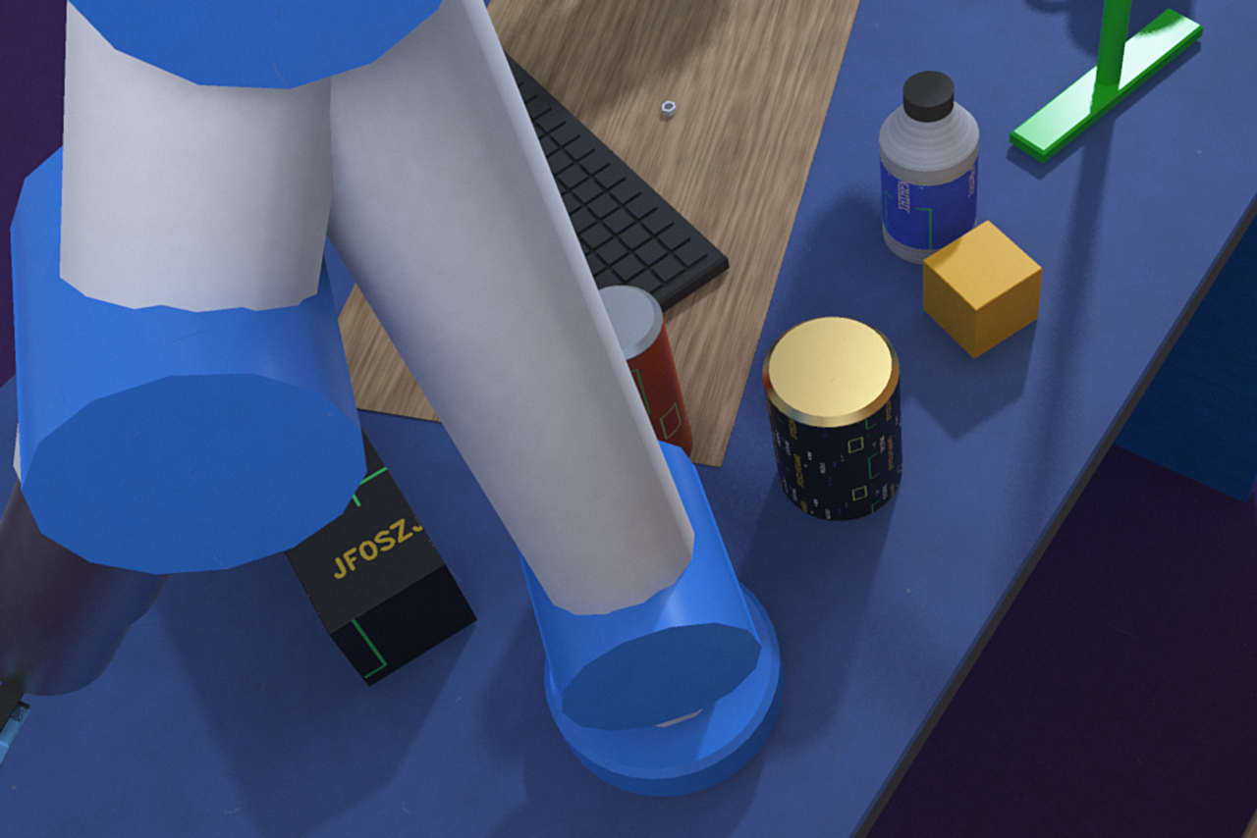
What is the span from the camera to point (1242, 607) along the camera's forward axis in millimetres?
1647

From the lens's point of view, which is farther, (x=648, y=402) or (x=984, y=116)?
(x=984, y=116)

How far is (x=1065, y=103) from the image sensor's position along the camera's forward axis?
39.76 inches

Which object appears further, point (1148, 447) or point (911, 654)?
point (1148, 447)

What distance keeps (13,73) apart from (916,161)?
2.097 metres

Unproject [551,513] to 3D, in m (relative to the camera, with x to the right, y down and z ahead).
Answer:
(-0.031, 0.038, 0.597)

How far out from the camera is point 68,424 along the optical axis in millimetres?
408

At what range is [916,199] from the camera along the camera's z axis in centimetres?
92.1

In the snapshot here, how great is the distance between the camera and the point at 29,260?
451 mm

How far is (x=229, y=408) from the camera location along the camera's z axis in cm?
42.1

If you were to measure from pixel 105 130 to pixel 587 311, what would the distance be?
0.190 meters

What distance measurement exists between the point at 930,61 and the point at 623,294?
381 millimetres

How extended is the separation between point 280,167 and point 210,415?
74 millimetres

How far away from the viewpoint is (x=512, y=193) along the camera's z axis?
463mm

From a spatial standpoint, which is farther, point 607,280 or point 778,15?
point 778,15

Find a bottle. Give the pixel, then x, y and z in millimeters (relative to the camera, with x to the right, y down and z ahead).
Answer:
(928,169), at (181, -151, 898)

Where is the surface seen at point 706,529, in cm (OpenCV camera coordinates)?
(3.8, 5.3, 71.7)

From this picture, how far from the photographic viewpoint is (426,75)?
411mm
